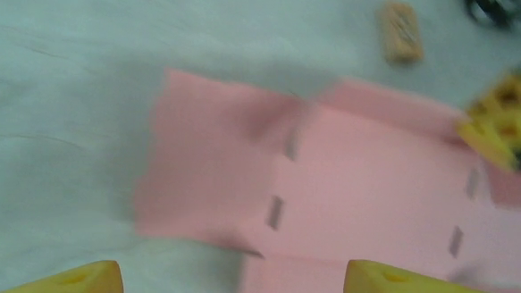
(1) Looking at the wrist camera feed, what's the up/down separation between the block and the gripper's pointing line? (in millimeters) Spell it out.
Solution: Twenty-seven millimetres up.
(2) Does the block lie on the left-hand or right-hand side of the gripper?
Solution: Right.
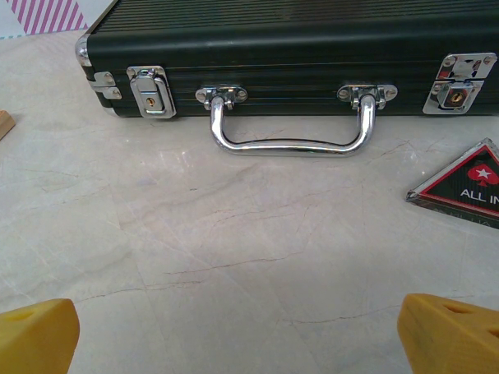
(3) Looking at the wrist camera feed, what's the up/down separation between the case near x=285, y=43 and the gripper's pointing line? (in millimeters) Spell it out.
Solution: Sixty-eight millimetres up.
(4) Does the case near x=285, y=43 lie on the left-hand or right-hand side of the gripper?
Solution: Right.
